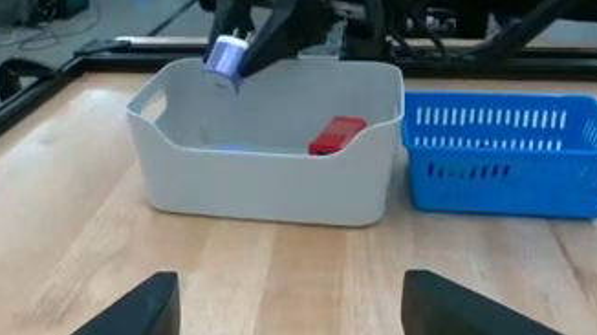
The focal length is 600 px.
[request] Answer this for the image: the point at (x=249, y=193) closer to the camera than the point at (x=180, y=2)? (Y/N)
[reply] Y.
[request] Quick one: depth of the point at (x=43, y=227)?
[reply] Roughly 0.415m.
[request] From this vantage point, how far off is the point at (x=284, y=32)?
[reply] Roughly 0.468m.
[request] Measure the point at (x=11, y=302) to the point at (x=284, y=32), straight line.
[reply] Roughly 0.279m.
[request] What distance separates the point at (x=15, y=17) from the point at (x=301, y=229)?
[reply] Roughly 4.499m.
[request] Range to the point at (x=301, y=229)?
[reply] Roughly 0.421m.
[request] quick q: the point at (x=15, y=17) under 10m from the cam? (Y/N)
[reply] Y.
